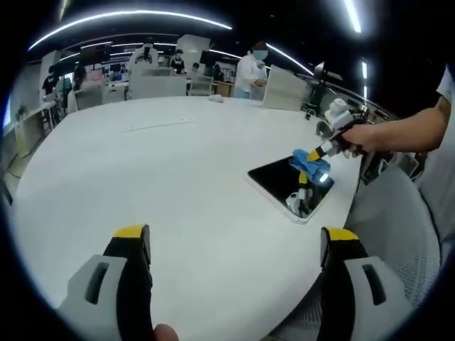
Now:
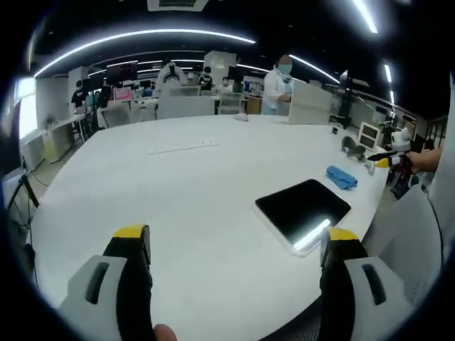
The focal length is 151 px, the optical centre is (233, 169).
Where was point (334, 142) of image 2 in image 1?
[308, 126]
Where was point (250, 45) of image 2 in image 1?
[226, 30]
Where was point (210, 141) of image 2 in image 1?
[188, 118]
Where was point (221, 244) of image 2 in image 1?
[223, 215]
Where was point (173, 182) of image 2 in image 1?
[157, 156]
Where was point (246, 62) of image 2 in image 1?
[218, 48]
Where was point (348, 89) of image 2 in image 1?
[321, 81]
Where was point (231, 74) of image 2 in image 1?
[203, 58]
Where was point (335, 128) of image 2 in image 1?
[308, 115]
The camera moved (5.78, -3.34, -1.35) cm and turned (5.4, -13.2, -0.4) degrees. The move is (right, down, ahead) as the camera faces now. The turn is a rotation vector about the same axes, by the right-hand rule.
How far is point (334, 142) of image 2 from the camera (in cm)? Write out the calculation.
Match in image 1: (308, 126)
Lens distortion: too large to triangulate
Depth ~ 84.9 cm
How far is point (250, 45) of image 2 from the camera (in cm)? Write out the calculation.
Match in image 1: (226, 30)
Lens distortion: too large to triangulate
Depth ~ 382.0 cm
